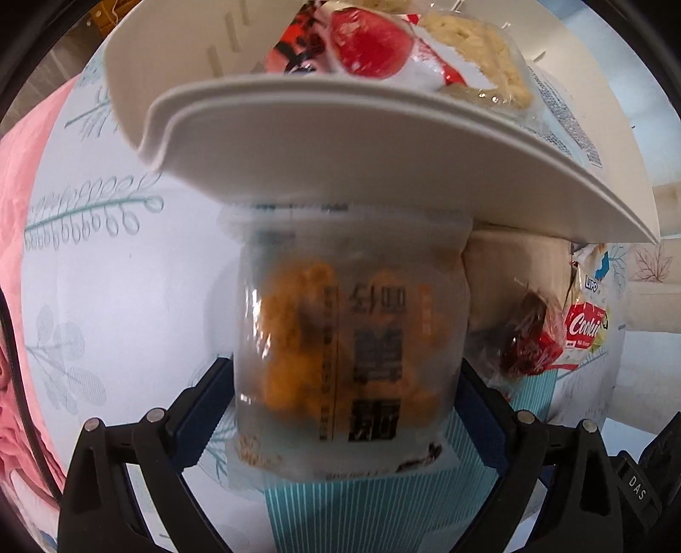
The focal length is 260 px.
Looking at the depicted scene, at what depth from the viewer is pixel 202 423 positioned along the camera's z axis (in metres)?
0.073

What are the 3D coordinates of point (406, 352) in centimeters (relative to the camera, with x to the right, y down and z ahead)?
(2.1, 2.0, 7.7)

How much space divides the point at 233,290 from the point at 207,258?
0.75 inches

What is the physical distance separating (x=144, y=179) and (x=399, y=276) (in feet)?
0.428

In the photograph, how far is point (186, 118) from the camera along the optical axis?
0.101 ft

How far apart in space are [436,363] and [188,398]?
3.37 inches

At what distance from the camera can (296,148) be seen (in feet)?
0.158

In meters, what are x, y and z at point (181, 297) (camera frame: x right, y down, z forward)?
(-0.071, 0.004, 0.104)

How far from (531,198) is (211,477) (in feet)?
0.637

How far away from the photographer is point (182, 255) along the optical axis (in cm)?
10.3

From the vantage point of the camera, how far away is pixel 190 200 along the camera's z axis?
0.339 feet

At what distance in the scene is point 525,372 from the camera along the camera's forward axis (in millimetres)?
105

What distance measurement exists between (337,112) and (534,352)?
129 millimetres

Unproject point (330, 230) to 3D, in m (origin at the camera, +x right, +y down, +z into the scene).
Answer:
(-0.003, -0.022, 0.097)

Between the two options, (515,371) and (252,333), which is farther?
(515,371)

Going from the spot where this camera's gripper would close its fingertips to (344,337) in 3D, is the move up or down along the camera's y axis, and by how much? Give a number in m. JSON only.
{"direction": "up", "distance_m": 0.021}

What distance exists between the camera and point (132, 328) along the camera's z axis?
98 millimetres

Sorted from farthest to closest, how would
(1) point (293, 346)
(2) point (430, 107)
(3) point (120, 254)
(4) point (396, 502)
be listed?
1. (4) point (396, 502)
2. (3) point (120, 254)
3. (1) point (293, 346)
4. (2) point (430, 107)

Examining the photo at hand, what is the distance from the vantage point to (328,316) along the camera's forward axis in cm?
7.6

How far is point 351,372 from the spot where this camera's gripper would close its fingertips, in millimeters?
57

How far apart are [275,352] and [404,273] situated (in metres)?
0.047

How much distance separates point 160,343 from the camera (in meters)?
0.101

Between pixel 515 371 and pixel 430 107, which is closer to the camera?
pixel 430 107

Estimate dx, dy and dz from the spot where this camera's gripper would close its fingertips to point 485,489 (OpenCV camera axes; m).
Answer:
(0.118, 0.126, 0.008)

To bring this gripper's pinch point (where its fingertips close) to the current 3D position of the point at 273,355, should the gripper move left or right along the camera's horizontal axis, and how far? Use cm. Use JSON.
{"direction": "left", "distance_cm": 1.9}

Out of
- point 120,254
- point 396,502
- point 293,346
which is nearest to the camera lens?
point 293,346

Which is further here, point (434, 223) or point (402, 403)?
point (434, 223)
